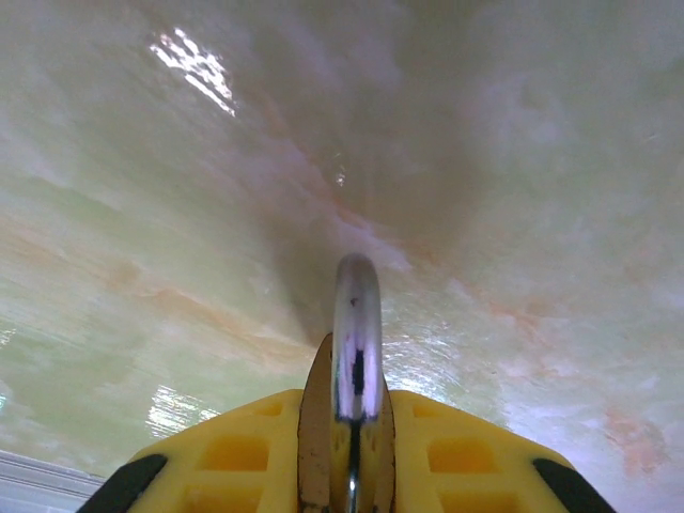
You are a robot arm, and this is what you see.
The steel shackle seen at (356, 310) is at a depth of 6.2 centimetres.
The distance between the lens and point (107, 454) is 16.8 centimetres.
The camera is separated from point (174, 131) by 6.1 centimetres.
